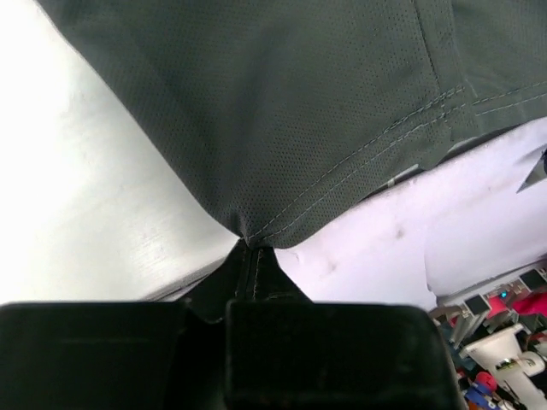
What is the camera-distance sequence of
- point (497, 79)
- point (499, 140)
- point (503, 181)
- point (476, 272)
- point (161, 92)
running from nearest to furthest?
point (161, 92)
point (497, 79)
point (499, 140)
point (503, 181)
point (476, 272)

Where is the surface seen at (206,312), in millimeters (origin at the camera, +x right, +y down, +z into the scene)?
(-13, 21, 69)

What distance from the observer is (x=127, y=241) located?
18.5 centimetres

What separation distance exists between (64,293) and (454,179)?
0.273 m

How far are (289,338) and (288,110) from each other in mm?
114

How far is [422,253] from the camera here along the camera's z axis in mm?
350

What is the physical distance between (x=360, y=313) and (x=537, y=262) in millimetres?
744

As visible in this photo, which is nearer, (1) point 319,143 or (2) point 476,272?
(1) point 319,143

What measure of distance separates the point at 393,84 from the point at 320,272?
0.619 feet

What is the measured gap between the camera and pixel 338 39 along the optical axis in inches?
4.91

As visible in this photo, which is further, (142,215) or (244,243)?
(142,215)

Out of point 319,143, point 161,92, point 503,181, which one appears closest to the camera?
point 161,92

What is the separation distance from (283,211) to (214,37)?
71mm

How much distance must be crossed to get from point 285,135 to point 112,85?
0.213 feet

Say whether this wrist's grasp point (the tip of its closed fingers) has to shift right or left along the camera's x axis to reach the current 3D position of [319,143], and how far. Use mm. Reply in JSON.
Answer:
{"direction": "right", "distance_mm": 27}

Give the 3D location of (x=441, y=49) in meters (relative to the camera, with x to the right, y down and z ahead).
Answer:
(0.073, -0.066, 0.139)

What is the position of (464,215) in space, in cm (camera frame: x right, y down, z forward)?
(18.3, 0.7, 30.8)

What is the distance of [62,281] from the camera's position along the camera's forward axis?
193mm

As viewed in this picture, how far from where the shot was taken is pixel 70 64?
0.356 ft

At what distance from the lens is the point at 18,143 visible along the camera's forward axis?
4.84 inches

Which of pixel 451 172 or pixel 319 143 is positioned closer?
pixel 319 143

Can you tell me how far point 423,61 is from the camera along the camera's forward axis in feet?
0.457

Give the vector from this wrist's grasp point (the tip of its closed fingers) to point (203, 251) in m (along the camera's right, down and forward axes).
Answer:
(-0.035, 0.011, 0.067)

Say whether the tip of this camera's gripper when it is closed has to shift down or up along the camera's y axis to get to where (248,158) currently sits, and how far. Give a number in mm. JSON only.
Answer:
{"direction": "up", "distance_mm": 37}

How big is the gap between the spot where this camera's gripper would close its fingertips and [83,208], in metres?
0.083

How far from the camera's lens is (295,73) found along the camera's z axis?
0.128 m

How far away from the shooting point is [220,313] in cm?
7.0
